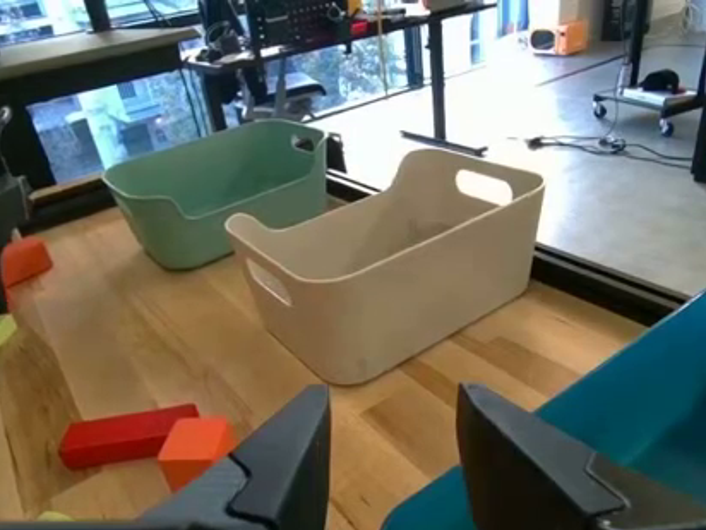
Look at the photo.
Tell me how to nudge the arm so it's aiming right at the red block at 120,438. 14.1 cm to the left / 12.4 cm down
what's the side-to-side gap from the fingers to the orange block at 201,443 8.4 cm to the left
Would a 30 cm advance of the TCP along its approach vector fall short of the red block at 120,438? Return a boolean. False
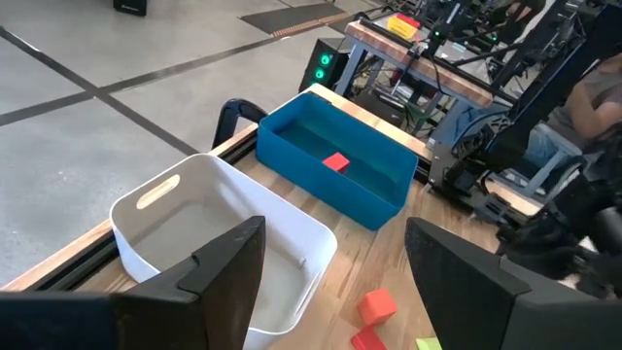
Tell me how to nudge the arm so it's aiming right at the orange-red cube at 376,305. 6.2 cm to the right / 20.6 cm down
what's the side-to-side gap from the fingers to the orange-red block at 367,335 5.1 cm to the right
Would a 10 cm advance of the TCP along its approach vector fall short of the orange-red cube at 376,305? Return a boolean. True
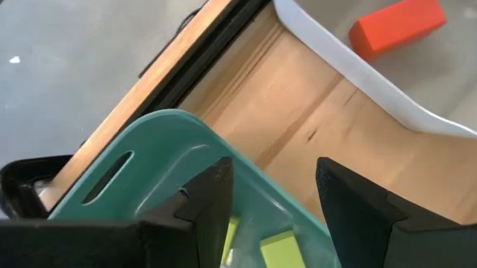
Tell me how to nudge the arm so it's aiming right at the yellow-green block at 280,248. 0.9 cm to the right / 10.6 cm down
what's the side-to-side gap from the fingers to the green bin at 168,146 8.0 cm to the left
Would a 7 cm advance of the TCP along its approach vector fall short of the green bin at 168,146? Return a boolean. True
